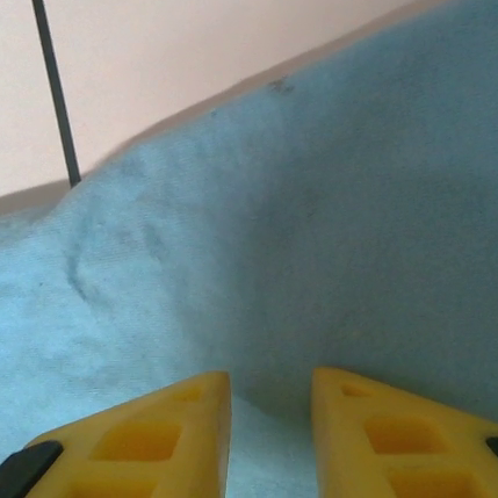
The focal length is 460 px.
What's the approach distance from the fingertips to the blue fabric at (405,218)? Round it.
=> about 1 cm
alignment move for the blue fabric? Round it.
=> right 3 cm / up 3 cm
